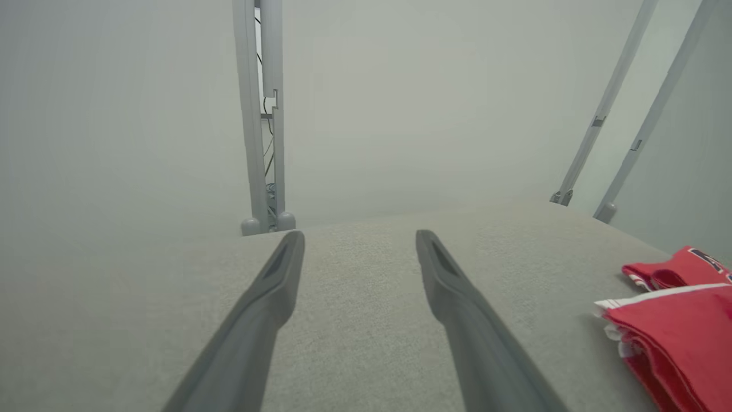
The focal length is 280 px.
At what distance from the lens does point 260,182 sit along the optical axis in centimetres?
58.6

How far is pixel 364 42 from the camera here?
1.731 feet

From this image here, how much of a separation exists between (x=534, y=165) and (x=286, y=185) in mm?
765

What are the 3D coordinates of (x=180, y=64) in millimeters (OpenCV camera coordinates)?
(-293, -245, 433)

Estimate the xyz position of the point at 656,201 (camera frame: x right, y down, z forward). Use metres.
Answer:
(0.858, -0.051, 0.793)

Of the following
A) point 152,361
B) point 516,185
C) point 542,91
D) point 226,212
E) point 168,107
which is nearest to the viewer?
point 152,361

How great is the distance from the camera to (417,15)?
53.7 centimetres

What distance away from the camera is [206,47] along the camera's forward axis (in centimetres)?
43.6

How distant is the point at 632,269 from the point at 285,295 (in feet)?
1.346

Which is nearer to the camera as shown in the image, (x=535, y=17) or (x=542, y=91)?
(x=535, y=17)

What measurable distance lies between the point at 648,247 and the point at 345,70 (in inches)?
23.66

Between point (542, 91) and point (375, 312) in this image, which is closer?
point (375, 312)

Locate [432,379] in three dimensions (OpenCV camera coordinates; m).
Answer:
(0.046, 0.112, 0.194)

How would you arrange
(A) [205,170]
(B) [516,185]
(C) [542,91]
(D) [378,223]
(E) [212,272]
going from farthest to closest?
(B) [516,185], (C) [542,91], (A) [205,170], (D) [378,223], (E) [212,272]

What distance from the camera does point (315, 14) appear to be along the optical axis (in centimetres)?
47.6

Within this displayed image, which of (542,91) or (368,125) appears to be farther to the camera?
(542,91)

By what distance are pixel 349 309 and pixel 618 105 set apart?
3.658ft

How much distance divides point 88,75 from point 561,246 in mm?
724

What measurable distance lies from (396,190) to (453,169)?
177 mm

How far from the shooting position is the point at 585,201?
3.248 feet

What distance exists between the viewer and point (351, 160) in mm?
644

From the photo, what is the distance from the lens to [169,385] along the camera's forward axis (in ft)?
0.565

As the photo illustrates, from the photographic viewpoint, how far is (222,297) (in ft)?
0.805
